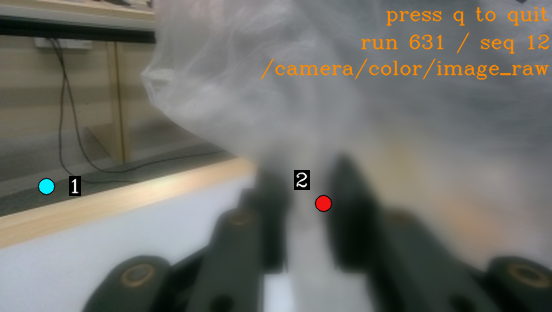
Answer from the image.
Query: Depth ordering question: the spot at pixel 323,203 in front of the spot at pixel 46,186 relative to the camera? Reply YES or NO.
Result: YES
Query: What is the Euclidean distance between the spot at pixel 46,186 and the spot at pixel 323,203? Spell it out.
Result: One thousand four hundred eighty millimetres
